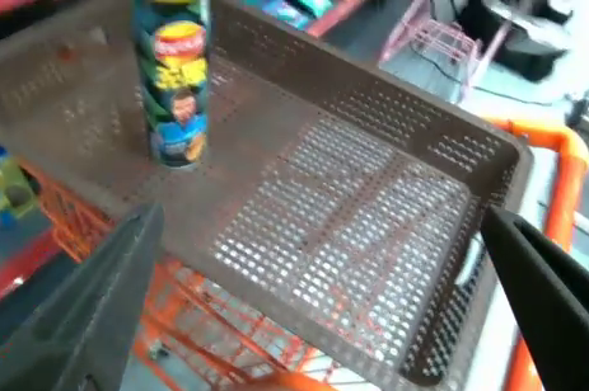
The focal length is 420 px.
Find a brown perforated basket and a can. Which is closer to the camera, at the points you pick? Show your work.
Brown perforated basket: pixel (325, 211), depth ≈ 47.9 cm
Can: pixel (172, 20), depth ≈ 32.3 cm
Comparison: 32.3 < 47.9
Answer: can
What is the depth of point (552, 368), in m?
0.091
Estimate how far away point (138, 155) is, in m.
0.469
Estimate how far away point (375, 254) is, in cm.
46.1
